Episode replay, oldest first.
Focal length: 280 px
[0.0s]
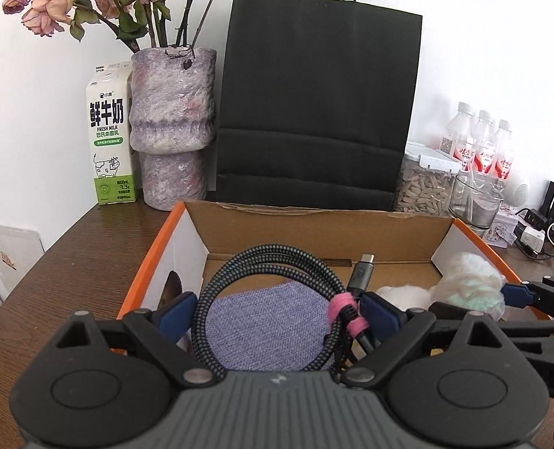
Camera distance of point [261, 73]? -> 12.5 in
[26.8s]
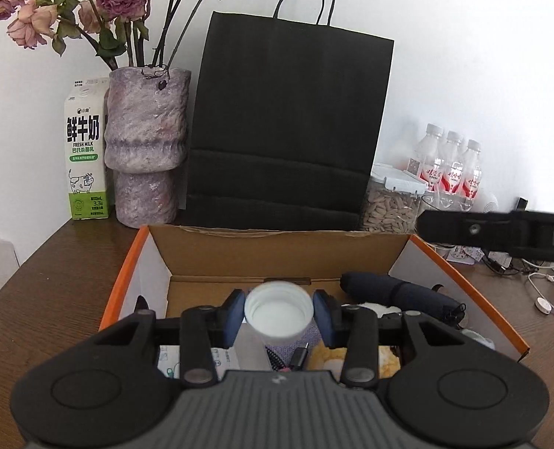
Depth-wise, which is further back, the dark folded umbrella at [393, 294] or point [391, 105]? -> point [391, 105]
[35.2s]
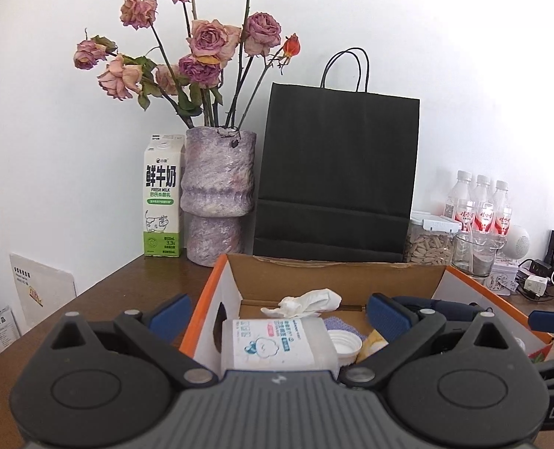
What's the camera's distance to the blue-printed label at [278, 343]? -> 7.5 in
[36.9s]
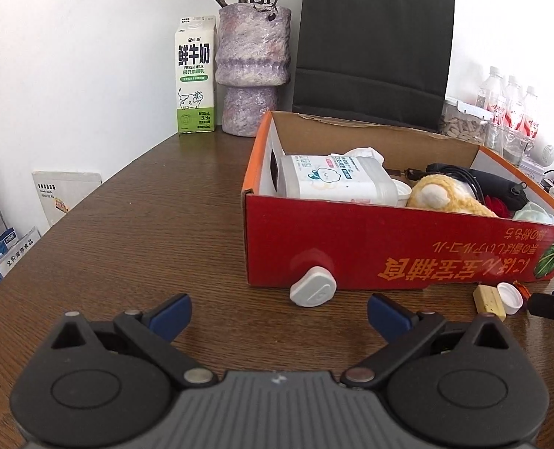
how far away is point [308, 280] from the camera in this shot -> 6.3 in
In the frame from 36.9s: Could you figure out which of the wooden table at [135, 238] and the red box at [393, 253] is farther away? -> the wooden table
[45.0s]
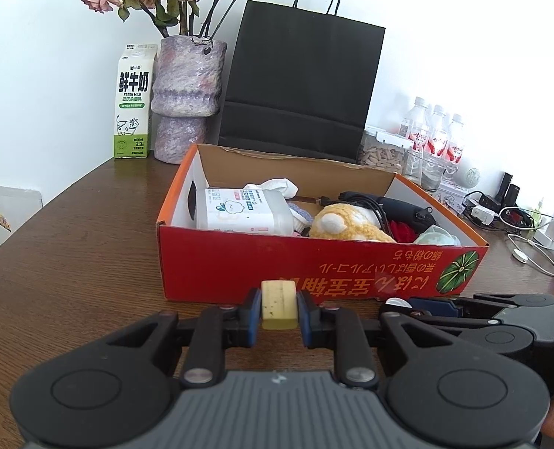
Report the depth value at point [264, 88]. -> 17.4 in
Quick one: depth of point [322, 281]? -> 8.5 in
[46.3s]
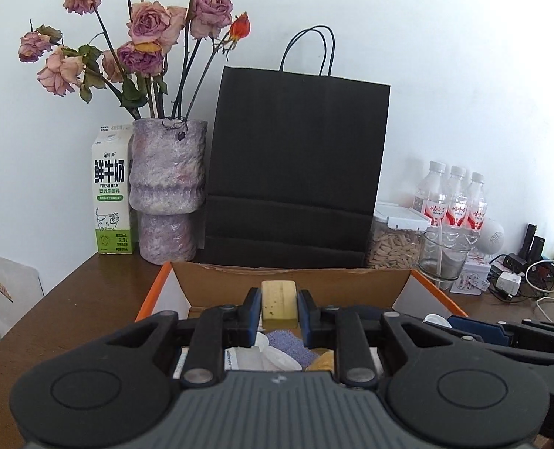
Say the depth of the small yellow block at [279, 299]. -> 5.5 in
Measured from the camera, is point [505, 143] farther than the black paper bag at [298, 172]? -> yes
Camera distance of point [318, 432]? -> 1.6 in
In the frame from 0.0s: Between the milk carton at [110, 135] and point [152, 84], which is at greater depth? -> the milk carton at [110, 135]
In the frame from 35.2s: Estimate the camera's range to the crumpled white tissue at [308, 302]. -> 12.7 in
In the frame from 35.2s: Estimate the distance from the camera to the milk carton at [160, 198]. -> 19.0 in
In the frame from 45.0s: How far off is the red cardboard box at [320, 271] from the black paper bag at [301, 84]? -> 14.5 in
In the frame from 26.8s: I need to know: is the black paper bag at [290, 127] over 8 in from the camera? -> yes
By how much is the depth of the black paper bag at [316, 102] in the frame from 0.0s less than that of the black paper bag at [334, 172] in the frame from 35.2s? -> 4.1 in
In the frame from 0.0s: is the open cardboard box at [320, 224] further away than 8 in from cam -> yes
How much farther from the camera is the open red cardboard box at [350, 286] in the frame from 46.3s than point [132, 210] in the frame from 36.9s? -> 3.4 in
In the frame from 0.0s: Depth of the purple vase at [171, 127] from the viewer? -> 13.2 in
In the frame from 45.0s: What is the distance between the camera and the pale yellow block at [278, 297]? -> 5.4 in
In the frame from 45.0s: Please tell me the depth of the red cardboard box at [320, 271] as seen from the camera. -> 8.3 in
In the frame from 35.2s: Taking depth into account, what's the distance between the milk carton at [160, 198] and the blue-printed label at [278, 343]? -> 15.3 in
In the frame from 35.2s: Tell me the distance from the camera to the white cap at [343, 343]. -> 8.8 in
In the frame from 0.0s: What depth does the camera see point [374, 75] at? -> 12.0 in
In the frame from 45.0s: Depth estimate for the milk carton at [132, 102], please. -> 17.4 in
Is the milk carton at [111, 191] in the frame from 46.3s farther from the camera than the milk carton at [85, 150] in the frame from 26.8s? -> yes
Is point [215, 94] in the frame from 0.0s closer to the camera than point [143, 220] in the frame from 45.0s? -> no
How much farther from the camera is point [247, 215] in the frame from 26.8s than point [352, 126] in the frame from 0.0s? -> 2.3 in
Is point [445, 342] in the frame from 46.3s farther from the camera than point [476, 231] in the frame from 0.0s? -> no
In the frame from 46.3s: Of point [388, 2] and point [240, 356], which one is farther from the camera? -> point [388, 2]
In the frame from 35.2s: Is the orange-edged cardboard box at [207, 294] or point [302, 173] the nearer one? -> the orange-edged cardboard box at [207, 294]
